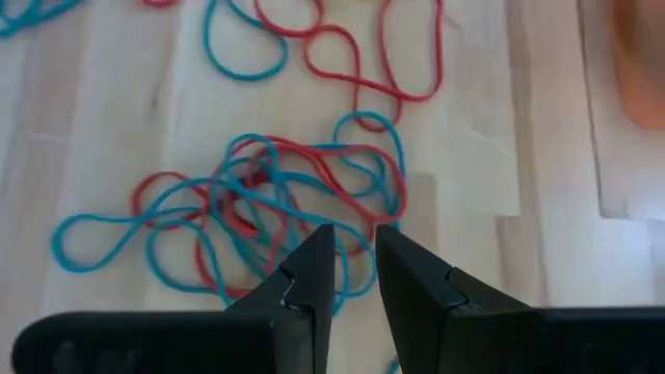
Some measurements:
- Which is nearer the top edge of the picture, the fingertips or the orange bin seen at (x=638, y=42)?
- the orange bin seen at (x=638, y=42)
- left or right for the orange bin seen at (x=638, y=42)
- right
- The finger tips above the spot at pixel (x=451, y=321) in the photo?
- yes
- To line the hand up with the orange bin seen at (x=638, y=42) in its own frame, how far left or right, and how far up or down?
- right: 6.0 inches / up: 2.5 inches
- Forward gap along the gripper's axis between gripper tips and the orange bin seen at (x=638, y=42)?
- 3.8 inches
